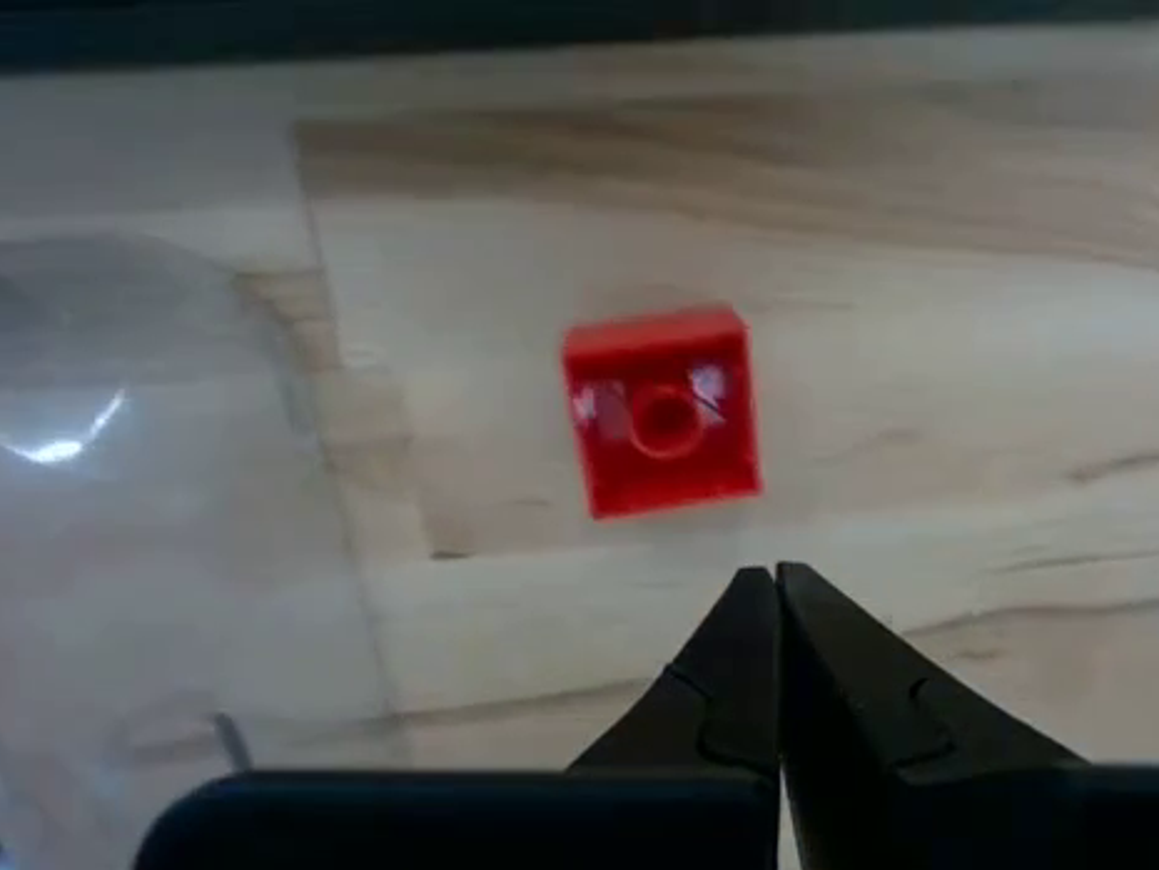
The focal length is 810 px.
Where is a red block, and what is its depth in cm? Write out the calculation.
Location: (656, 365)
Endpoints: (650, 317), (676, 507)
Size in pixels = √((676 − 650)² + (507 − 317)²) = 192 px
Actual size ≈ 3.5 cm
Depth = focal length × actual size ÷ size in pixels = 810 × 3.5 ÷ 192 = 14.8 cm
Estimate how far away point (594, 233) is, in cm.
14.9
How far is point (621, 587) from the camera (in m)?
0.179
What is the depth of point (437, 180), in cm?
14.2
